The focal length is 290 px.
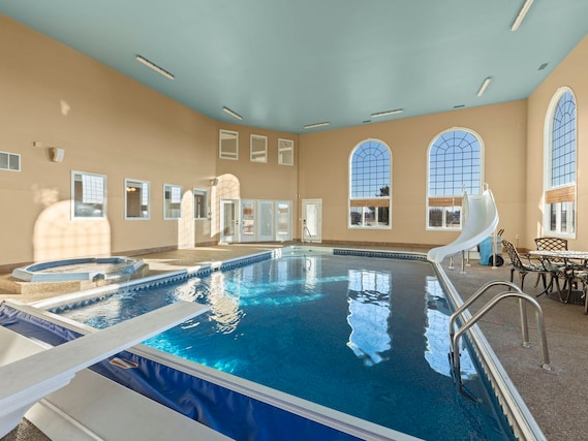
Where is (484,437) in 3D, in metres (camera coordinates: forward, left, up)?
(1.78, -1.11, -1.28)

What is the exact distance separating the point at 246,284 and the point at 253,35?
4.71 m

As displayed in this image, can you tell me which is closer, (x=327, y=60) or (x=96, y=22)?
(x=96, y=22)

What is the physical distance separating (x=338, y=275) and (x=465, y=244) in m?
2.51

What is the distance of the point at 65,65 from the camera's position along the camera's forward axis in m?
5.93

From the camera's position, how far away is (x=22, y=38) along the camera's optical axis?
17.2 ft

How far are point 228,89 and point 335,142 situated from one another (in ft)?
17.0

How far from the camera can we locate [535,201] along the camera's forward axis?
335 inches

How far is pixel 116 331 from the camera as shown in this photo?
5.14 ft

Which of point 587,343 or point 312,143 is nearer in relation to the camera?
point 587,343

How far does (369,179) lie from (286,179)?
3293 millimetres

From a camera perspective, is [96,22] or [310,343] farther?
[96,22]

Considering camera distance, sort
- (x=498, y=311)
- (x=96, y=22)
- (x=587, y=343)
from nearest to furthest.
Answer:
(x=587, y=343) < (x=498, y=311) < (x=96, y=22)

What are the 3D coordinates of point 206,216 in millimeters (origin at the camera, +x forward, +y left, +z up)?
(10258, 3119, 146)

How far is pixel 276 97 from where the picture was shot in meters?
8.53

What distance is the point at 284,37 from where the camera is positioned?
5669mm

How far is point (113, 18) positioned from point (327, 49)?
397 centimetres

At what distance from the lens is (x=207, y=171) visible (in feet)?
33.6

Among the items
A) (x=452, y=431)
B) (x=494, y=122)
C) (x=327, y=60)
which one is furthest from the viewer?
(x=494, y=122)

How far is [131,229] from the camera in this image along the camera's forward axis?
7511mm

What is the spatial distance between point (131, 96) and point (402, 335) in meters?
8.12

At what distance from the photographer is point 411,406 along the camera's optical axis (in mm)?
2085

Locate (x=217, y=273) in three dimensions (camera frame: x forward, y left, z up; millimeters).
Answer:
(6293, 1665, -1139)
